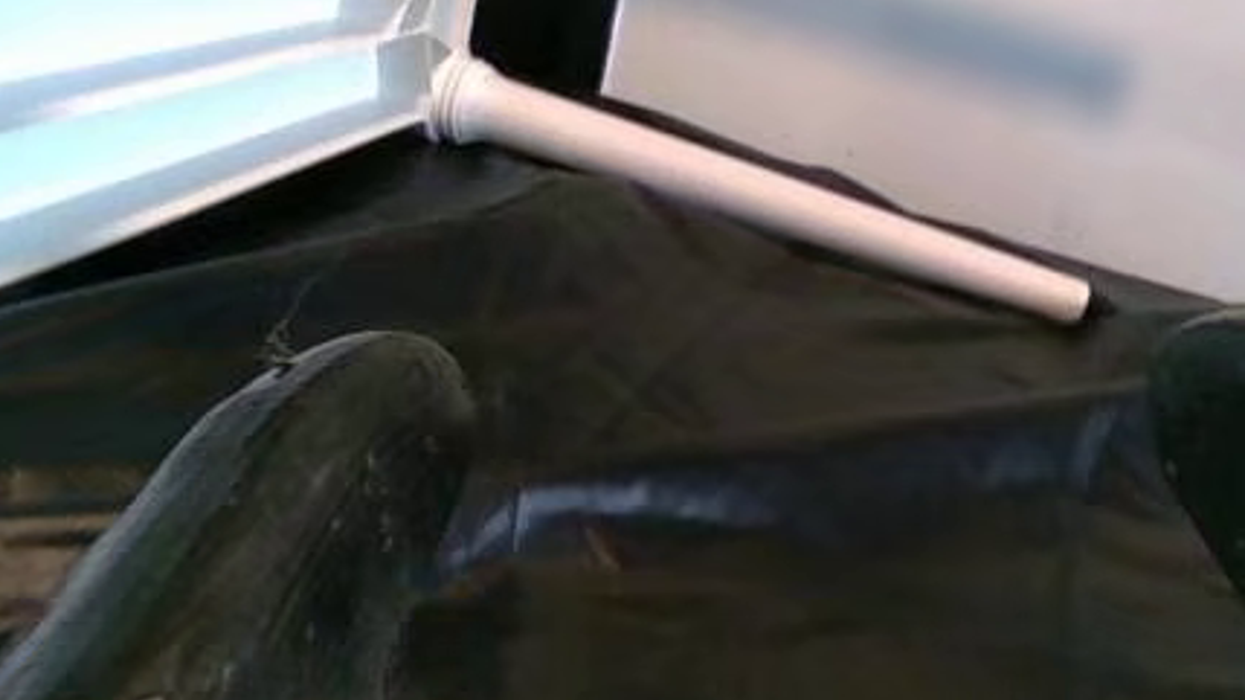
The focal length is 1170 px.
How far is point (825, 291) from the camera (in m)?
0.542
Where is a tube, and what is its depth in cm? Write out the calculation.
Position in the image: (480, 106)
Edge pixels: (432, 91), (1086, 285)
Apparent span = √((1086 - 432)² + (285 - 91)²) = 682 px
Physical span ≈ 33.7 cm
Distance from the camera = focal length × physical span / apparent span = 1170 × 33.7 / 682 = 57.8 cm
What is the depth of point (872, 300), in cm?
54.3
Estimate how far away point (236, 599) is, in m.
0.063
